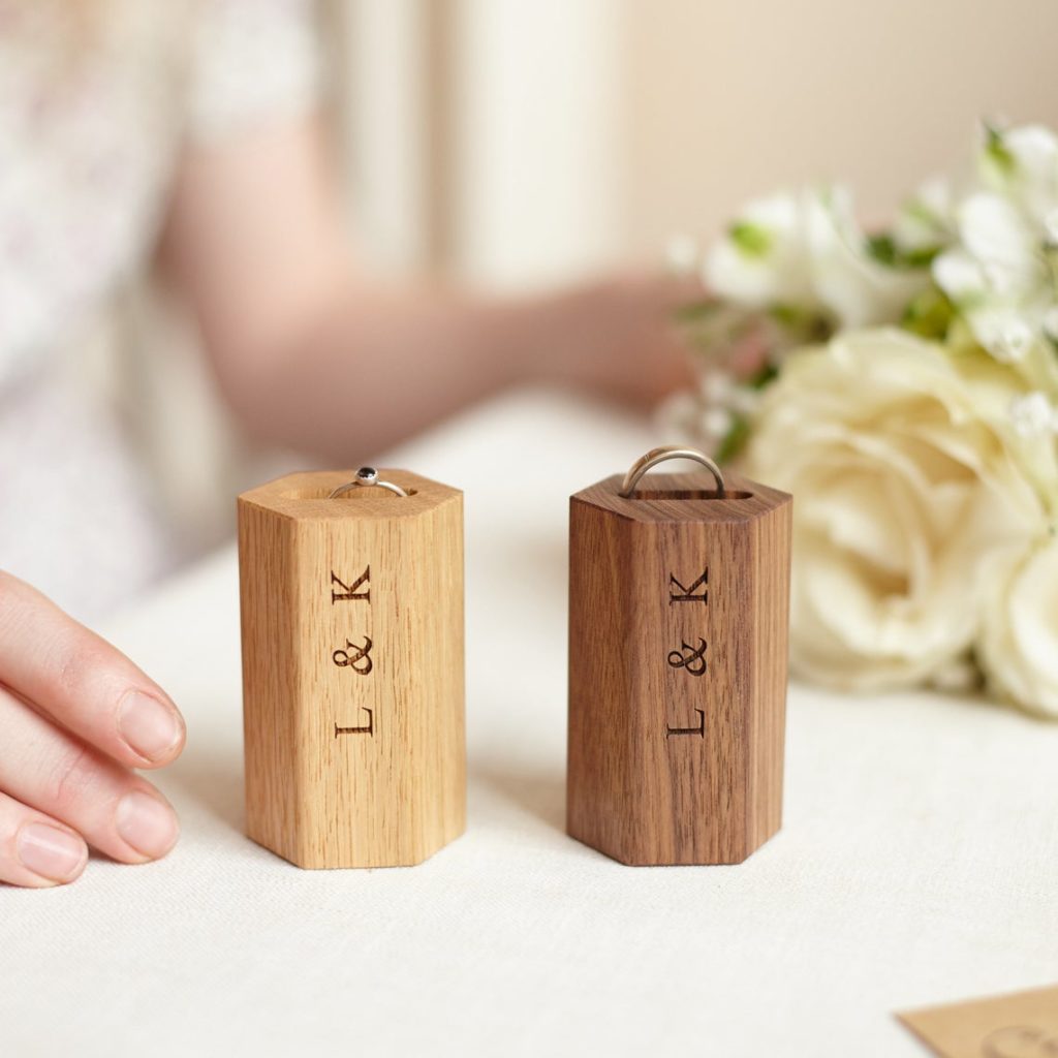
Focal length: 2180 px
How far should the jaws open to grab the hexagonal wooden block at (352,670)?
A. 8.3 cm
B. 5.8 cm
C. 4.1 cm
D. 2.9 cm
C. 4.1 cm
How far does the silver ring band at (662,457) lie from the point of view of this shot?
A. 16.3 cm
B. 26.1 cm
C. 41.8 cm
C. 41.8 cm
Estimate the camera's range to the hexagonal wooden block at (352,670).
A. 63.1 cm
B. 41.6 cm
B. 41.6 cm
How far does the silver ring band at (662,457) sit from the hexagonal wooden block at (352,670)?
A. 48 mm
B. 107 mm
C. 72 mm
C. 72 mm
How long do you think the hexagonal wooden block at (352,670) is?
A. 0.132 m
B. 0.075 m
B. 0.075 m
